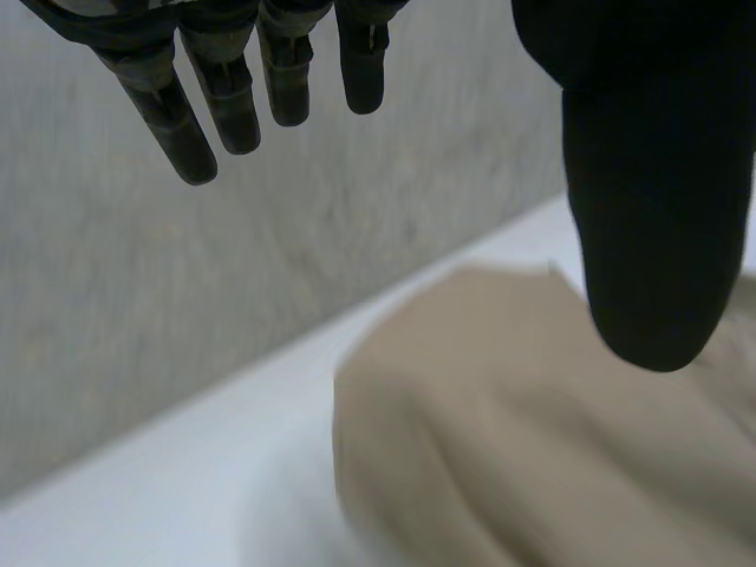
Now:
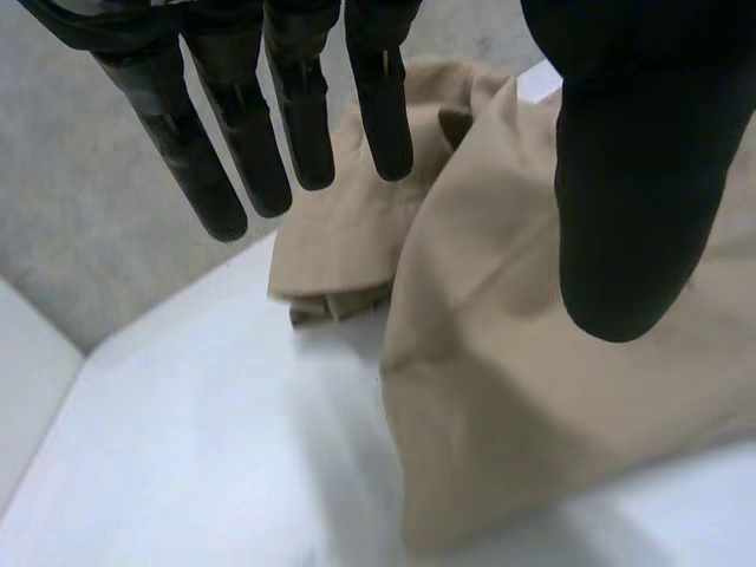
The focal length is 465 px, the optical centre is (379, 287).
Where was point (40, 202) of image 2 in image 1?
out of view
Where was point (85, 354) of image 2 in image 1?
out of view
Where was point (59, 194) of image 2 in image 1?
out of view
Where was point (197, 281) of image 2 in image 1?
[48, 485]
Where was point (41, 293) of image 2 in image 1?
out of view
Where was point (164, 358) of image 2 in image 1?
out of view
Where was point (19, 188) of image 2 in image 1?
out of view
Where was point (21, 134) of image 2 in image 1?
out of view
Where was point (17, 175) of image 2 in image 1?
out of view
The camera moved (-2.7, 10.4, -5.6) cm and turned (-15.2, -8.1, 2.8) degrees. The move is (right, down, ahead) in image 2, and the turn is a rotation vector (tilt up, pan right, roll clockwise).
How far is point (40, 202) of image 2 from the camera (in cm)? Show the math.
Same point in image 1: out of view, so can't triangulate
Estimated depth ≈ 61.4 cm
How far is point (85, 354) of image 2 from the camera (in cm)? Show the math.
Same point in image 1: out of view, so can't triangulate
Estimated depth ≈ 69.4 cm
